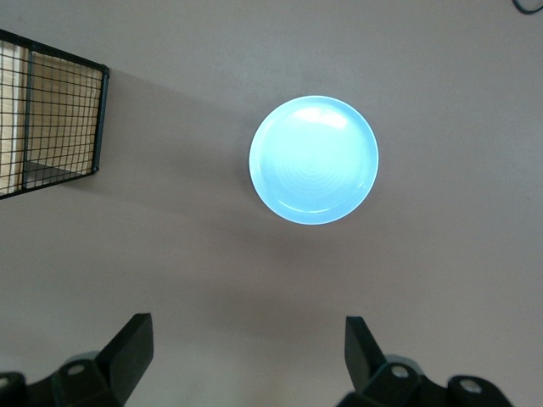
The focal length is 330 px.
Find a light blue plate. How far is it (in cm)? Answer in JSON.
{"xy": [314, 156], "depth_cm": 48.3}
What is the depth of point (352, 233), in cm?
51.6
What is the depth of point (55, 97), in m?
0.374
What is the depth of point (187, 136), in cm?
48.3
